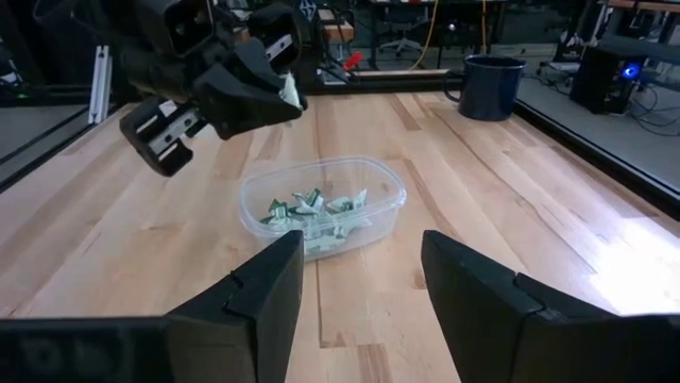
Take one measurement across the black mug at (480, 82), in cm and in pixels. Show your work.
True size: about 11.1 cm
Opposite edges: (472, 118), (488, 55)
Size in the image = sqrt((488 - 472)^2 + (118 - 55)^2) = 65 px
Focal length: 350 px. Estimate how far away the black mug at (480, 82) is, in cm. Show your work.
Depth = focal length * true size / size in the image = 350 * 11.1 / 65 = 59.8 cm
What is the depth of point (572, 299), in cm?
6.5
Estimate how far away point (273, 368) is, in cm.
7.3
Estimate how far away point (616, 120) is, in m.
2.552
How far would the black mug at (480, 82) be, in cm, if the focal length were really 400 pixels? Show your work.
Depth = focal length * true size / size in the image = 400 * 11.1 / 65 = 68.3 cm
